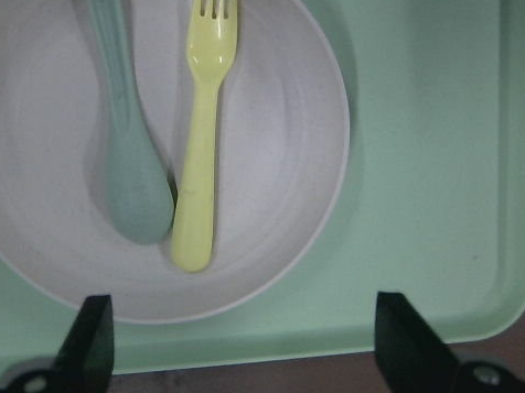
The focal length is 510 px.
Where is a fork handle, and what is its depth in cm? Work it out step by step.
Pixel: (193, 225)
Edges: (189, 271), (207, 84)
Apparent size = √((207 - 189)² + (271 - 84)²) = 188 px
Actual size ≈ 10.3 cm
Depth = focal length × actual size / apparent size = 510 × 10.3 / 188 = 27.9 cm
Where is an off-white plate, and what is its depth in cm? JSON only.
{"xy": [27, 106], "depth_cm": 26.7}
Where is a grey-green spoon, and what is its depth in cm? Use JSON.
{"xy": [139, 195], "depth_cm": 27.3}
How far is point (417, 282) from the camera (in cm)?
29.5
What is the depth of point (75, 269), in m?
0.285
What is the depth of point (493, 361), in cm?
30.7
